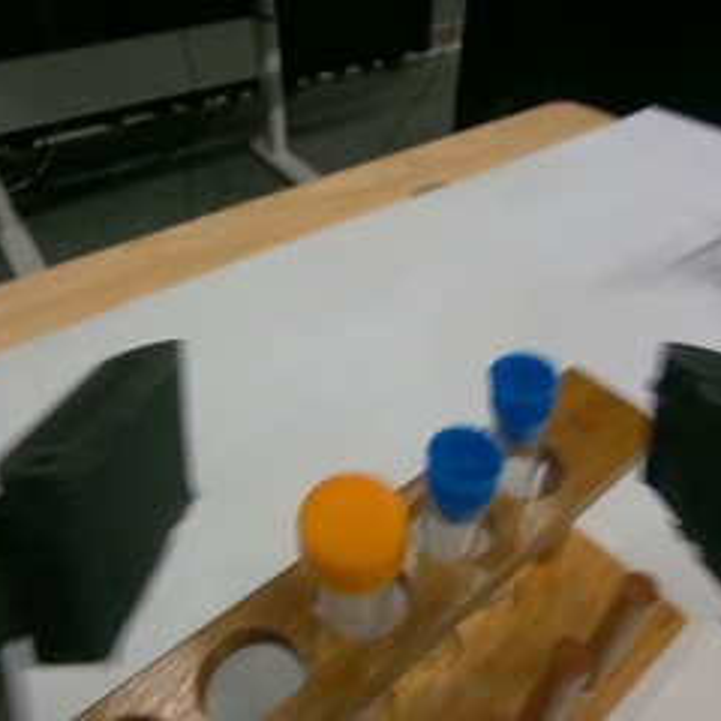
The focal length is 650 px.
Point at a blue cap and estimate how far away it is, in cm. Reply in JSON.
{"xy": [467, 458], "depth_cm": 13.8}
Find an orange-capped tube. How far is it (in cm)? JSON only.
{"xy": [355, 518], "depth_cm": 12.2}
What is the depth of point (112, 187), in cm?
177.8
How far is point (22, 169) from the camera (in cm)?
178.6
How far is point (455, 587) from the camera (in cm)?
15.5
